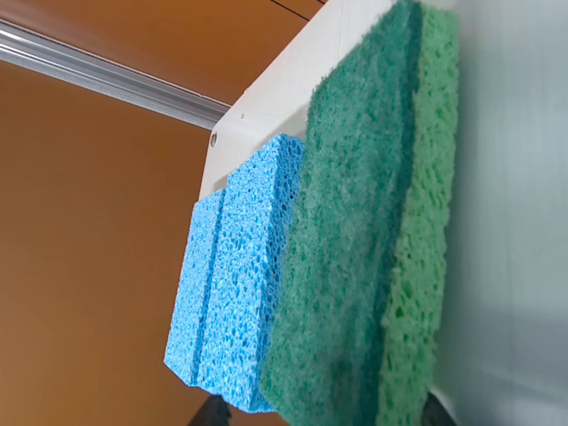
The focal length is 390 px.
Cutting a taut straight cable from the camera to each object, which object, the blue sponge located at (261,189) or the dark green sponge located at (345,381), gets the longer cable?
the blue sponge

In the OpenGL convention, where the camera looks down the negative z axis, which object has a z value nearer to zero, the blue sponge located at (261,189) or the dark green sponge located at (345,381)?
the dark green sponge

